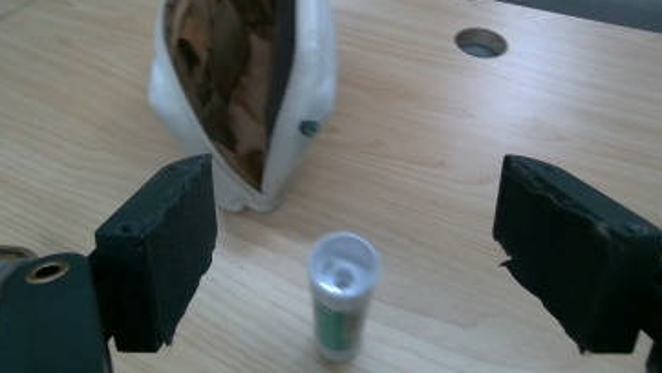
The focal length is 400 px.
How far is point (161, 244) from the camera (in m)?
0.070
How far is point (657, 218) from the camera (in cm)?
25.7
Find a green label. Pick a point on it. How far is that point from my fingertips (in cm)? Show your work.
Where the fingertips would meet: at (354, 176), depth ≈ 11.2 cm
Green label: at (339, 324), depth ≈ 15.6 cm
Ahead = object depth − fingertip depth = 15.6 − 11.2 = 4.4 cm
Right of the fingertips ≈ -0.2 cm
Down from the fingertips ≈ 6.1 cm
Straight-line distance = √(ahead² + right² + down²) = √(4.4² + (-0.2)² + 6.1²) = 7.5 cm
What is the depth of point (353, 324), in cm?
15.8
